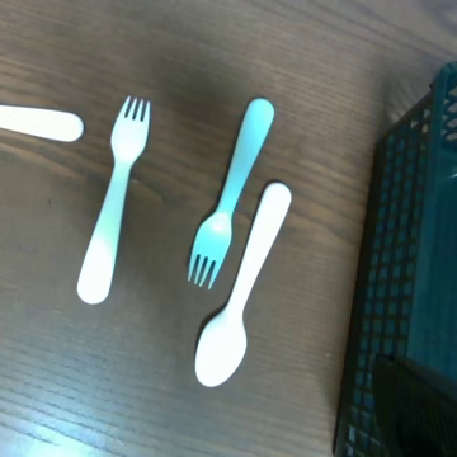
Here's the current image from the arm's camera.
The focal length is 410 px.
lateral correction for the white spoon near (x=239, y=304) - right
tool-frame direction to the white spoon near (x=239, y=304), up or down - down
